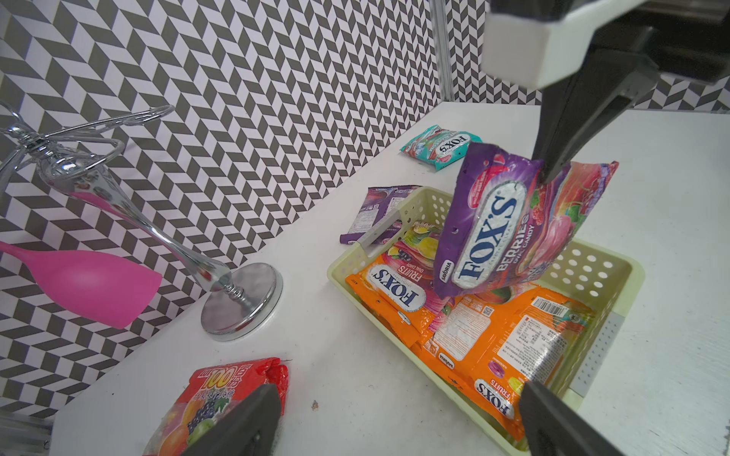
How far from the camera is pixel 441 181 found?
0.56m

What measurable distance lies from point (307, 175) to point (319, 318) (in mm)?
365

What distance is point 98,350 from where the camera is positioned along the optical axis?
18.35 inches

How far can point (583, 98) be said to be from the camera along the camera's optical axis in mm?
152

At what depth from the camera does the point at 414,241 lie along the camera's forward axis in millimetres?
406

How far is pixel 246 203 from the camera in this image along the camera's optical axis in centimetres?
56.5

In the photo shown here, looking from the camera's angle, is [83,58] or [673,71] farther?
[83,58]

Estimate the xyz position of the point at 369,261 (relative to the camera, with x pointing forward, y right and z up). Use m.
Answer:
(0.398, -0.022, -0.029)

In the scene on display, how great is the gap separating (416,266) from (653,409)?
0.27 meters

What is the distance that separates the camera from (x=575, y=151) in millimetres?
174

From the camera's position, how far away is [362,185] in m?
0.65

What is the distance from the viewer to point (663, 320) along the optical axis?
0.28m

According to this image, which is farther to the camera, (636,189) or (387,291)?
(636,189)

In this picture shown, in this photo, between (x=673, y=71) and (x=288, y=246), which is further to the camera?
(x=288, y=246)

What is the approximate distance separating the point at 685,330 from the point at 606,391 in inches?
4.36

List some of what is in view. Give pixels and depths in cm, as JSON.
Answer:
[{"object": "purple bag", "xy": [502, 220], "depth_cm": 19.6}]

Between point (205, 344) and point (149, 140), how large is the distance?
341 mm

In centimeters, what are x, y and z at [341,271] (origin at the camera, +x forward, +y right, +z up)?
(37.1, -6.1, -4.1)
